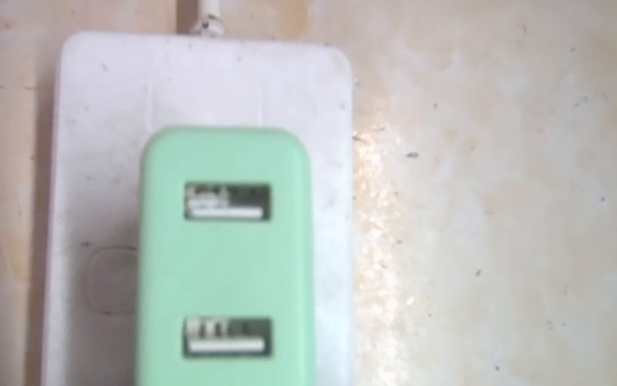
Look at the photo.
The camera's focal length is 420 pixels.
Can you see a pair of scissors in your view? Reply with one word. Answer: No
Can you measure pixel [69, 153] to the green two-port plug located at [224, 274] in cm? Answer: Approximately 6.6 cm
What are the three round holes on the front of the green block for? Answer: It has two rectangular slots, not round holes.
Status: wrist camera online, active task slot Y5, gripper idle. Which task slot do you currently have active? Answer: Task slot Y5
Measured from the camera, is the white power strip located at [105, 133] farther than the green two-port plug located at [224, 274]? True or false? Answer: True
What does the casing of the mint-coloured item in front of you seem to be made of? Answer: It seems to be made of smooth plastic.
